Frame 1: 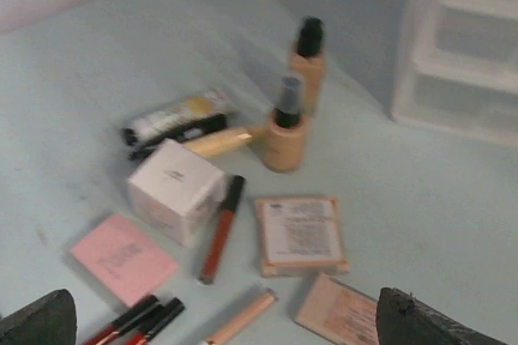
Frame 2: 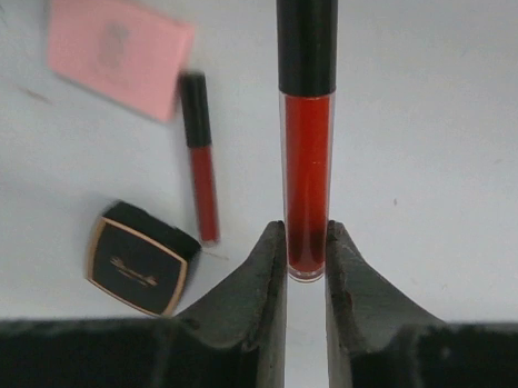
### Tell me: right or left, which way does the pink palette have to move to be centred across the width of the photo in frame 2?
right

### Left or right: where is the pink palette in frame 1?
left

